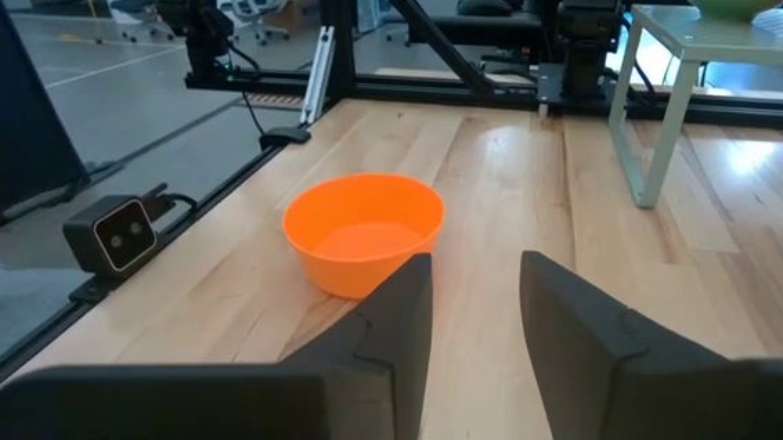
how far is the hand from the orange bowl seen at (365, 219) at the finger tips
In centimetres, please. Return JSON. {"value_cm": 29.3}
